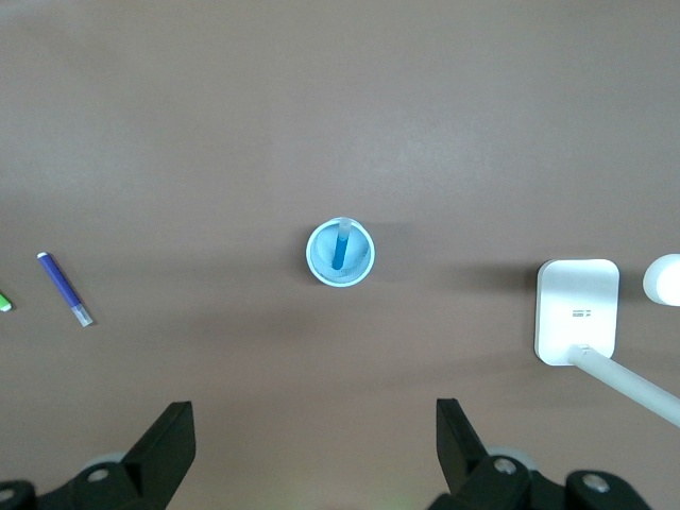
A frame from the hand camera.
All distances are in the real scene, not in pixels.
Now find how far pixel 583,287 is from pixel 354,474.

Around 47.7 centimeters.

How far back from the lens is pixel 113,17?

Around 59.5 centimeters.

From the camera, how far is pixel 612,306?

Around 62.1 centimeters.

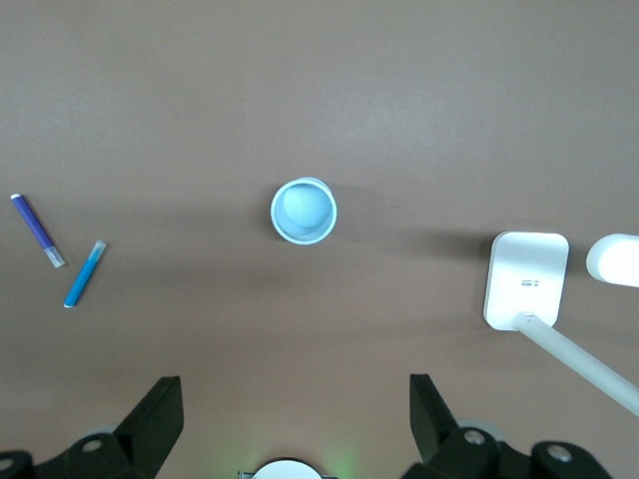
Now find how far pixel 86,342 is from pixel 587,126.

Around 90.2 centimeters.

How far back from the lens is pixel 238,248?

Around 63.6 centimeters.

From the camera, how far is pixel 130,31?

Around 57.0 centimeters.

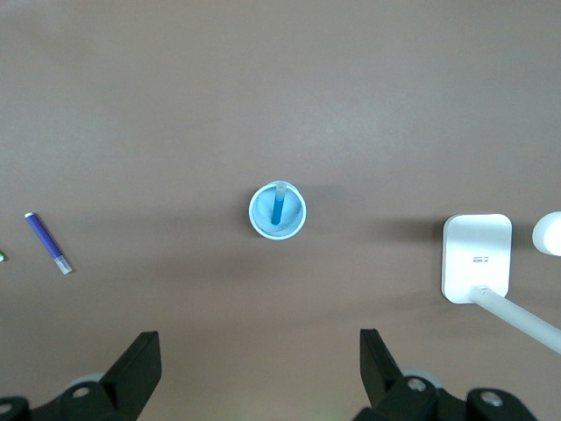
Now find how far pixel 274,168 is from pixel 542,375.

Around 66.5 centimeters.

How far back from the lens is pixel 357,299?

Around 65.0 centimeters.

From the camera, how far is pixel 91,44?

Around 59.2 centimeters.

